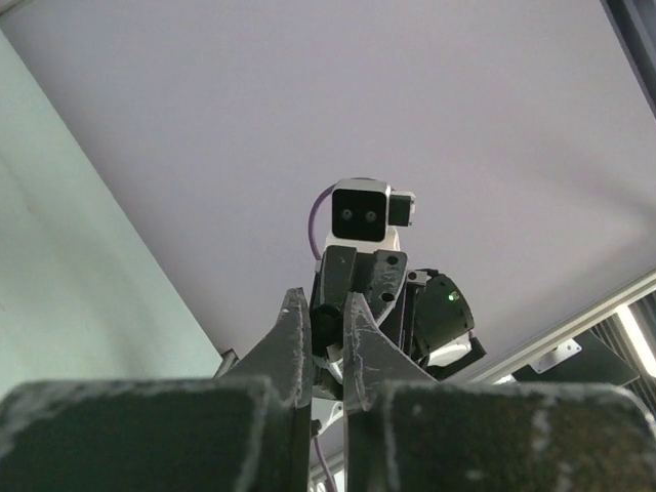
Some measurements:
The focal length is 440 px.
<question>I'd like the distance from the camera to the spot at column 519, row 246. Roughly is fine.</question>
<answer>83cm.</answer>
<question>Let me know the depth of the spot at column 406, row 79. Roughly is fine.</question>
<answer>79cm.</answer>
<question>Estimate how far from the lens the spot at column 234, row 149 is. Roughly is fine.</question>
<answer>80cm.</answer>
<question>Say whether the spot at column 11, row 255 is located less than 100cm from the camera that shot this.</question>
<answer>Yes.</answer>
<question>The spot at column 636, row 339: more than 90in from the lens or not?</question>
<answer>Yes.</answer>
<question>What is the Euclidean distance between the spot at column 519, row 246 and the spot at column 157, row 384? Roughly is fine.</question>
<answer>88cm.</answer>
